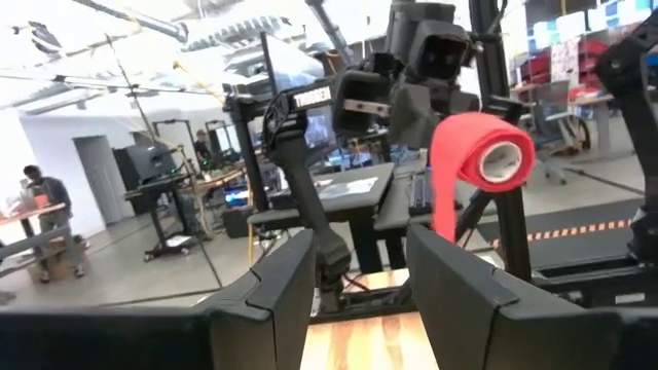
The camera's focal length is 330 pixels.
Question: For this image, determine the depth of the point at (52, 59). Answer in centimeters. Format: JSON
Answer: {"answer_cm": 397.7}

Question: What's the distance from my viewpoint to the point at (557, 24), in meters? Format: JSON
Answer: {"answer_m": 4.504}

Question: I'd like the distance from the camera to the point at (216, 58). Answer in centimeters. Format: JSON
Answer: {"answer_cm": 484.3}

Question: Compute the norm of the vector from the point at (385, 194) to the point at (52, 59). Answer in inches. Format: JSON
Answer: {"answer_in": 187.7}

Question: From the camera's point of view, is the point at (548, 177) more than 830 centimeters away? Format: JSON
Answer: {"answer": false}

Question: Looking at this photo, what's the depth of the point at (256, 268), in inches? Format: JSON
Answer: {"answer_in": 3.0}

